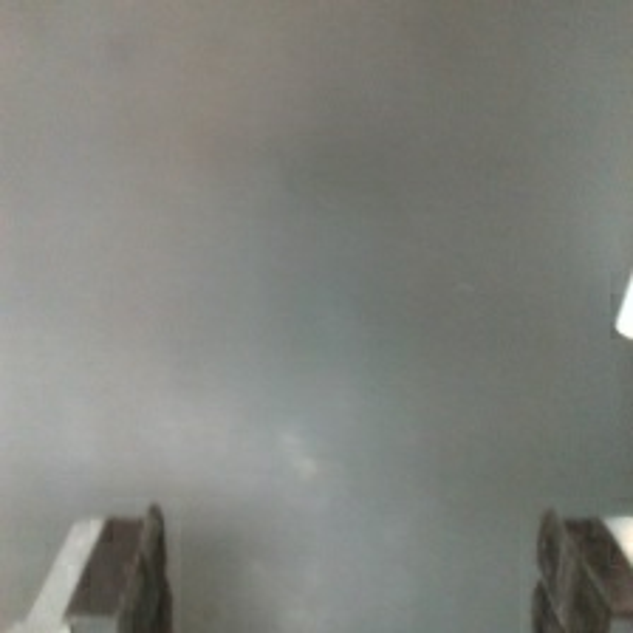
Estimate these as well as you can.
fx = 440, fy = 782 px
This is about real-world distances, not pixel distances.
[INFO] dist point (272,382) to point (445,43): 7.1 centimetres
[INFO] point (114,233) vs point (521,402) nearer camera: point (114,233)
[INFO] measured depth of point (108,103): 10.8 centimetres
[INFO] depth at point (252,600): 15.1 centimetres
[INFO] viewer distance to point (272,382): 13.3 centimetres
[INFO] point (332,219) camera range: 12.2 centimetres
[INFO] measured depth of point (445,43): 11.5 centimetres
